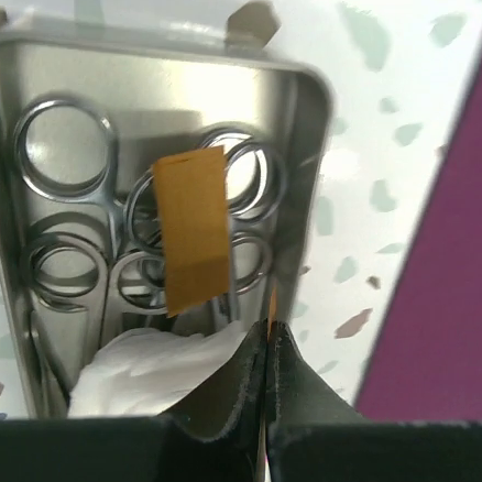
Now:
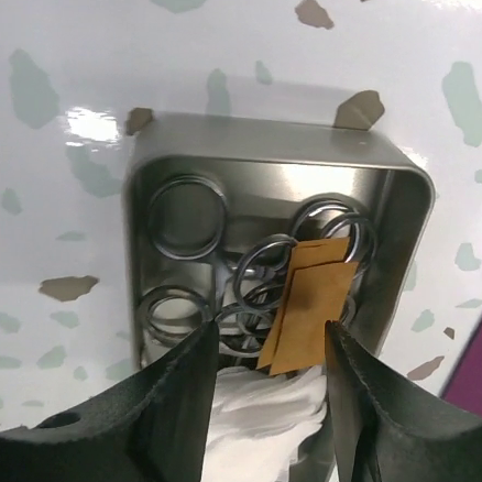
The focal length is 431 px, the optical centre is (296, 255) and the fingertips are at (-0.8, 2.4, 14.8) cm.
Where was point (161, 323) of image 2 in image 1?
[49, 281]
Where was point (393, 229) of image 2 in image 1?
[299, 155]
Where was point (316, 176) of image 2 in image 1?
[211, 94]
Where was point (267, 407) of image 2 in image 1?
[184, 367]
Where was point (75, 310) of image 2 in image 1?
out of view
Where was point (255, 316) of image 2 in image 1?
[161, 265]
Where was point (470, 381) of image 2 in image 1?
[399, 334]
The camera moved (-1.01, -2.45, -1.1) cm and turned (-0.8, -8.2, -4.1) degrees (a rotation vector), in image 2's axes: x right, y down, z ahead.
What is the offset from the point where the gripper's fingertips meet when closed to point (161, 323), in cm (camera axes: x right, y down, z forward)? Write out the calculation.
Match in image 1: (49, 281)
Lens distortion: small
With the camera's turn undone = (49, 281) rotated by (0.8, 8.2, 4.1) degrees = (124, 259)
Shift in y = 259 - 323 = -64 px
Pixels from centre = 259 - 255 = 4 px
Depth = (focal length * move down - pixels from centre * move ahead) / shift = (431 * (-2.45) - 4 * (-1.1)) / (-64) = (-1055.95 - (-4.4)) / (-64) = -1051.55 / (-64) = 16.4 cm
Right of the camera = (x - centre x) * depth / focal length = (161 - 296) * 16.4 / 431 = -5.1 cm
Down from the camera = (y - centre y) * depth / focal length = (323 - 255) * 16.4 / 431 = 2.6 cm
Offset = (right, down, depth) - fingertips = (-5.1, 2.6, 16.4) - (-0.8, 2.4, 14.8) = (-4.3, 0.2, 1.6) cm
Would the fingertips close on that exact spot? maybe
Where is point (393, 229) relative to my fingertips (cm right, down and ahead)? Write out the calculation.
Match in image 1: (299, 155)
Lens distortion: small
With the camera's turn undone = (299, 155) rotated by (0.8, 8.2, 4.1) degrees = (369, 150)
Shift in y = 150 - 229 = -79 px
Pixels from centre = 150 - 255 = -105 px
Depth = (focal length * move down - pixels from centre * move ahead) / shift = (431 * (-2.45) - (-105) * (-1.1)) / (-79) = (-1055.95 - 115.5) / (-79) = -1171.45 / (-79) = 14.8 cm
Right of the camera = (x - centre x) * depth / focal length = (393 - 296) * 14.8 / 431 = 3.3 cm
Down from the camera = (y - centre y) * depth / focal length = (229 - 255) * 14.8 / 431 = -0.9 cm
Offset = (right, down, depth) - fingertips = (3.3, -0.9, 14.8) - (-0.8, 2.4, 14.8) = (4.1, -3.3, 0.0) cm
Would the fingertips close on that exact spot? no
